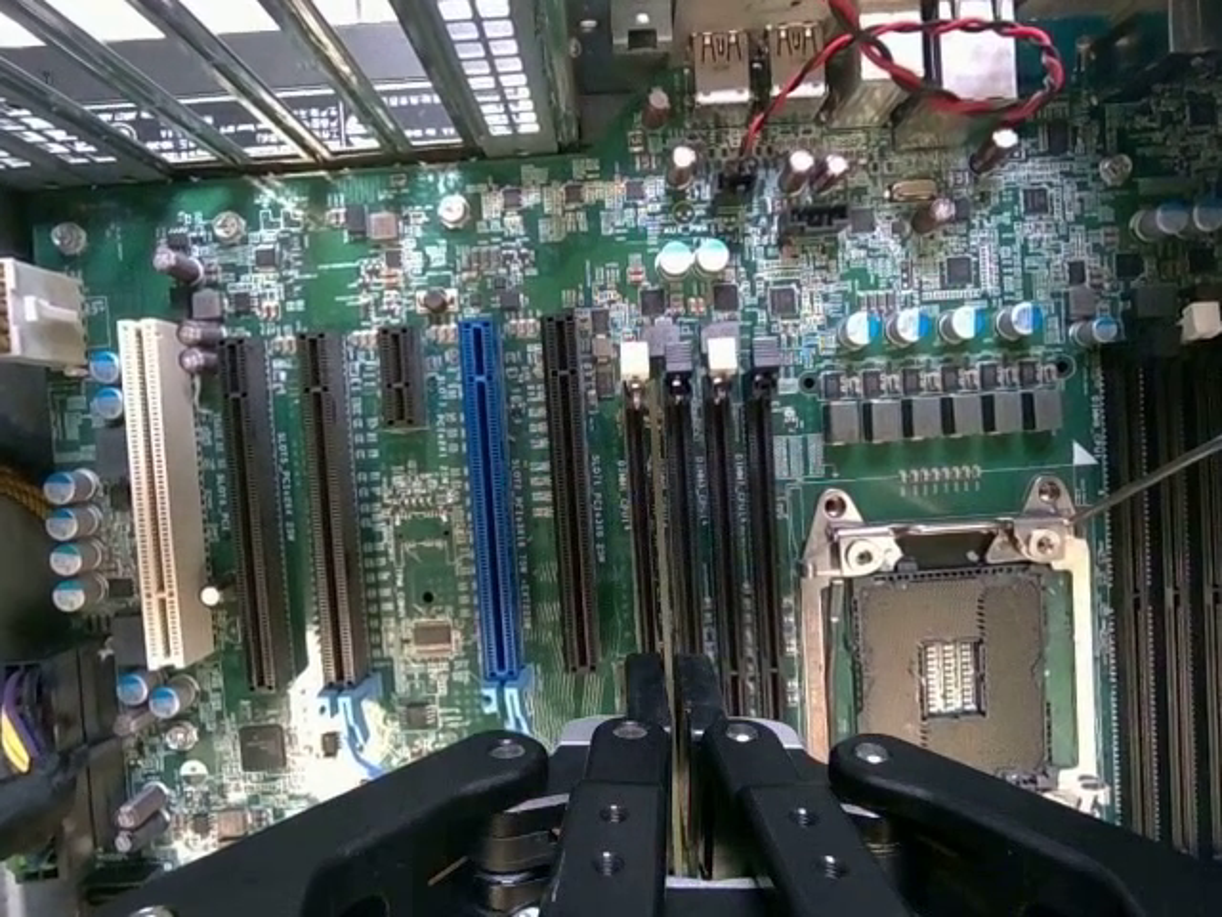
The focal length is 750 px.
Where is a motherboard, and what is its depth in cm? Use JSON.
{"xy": [430, 440], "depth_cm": 19.8}
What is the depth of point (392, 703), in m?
0.200
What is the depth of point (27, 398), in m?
0.192
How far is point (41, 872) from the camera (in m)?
0.175
